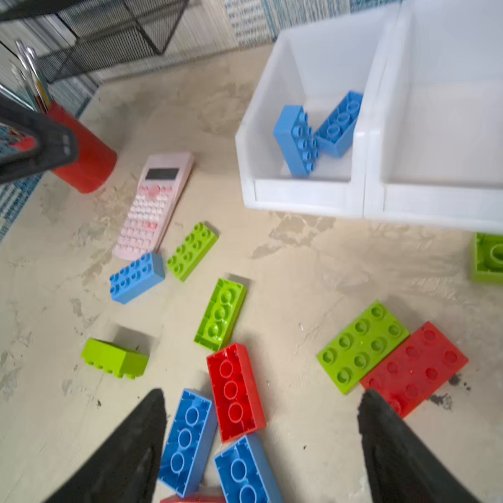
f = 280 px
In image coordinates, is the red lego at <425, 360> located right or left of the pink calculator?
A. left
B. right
B.
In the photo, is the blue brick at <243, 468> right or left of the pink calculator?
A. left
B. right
B.
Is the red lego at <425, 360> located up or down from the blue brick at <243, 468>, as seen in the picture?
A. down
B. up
B.
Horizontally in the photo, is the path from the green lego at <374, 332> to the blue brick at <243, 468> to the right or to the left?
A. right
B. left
B.
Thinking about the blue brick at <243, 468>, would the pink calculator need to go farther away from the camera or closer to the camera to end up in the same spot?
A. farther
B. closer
B.
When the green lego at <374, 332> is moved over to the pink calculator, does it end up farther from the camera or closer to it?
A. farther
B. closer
A.
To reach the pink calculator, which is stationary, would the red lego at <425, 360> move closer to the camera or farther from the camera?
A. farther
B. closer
A.
